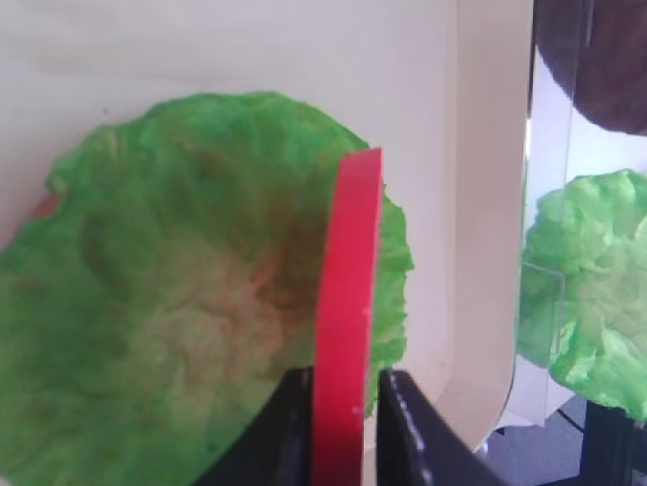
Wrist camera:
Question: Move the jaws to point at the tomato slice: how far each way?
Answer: 0.1 cm left, 2.3 cm up.

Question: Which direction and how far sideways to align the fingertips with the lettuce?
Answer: 4.4 cm left.

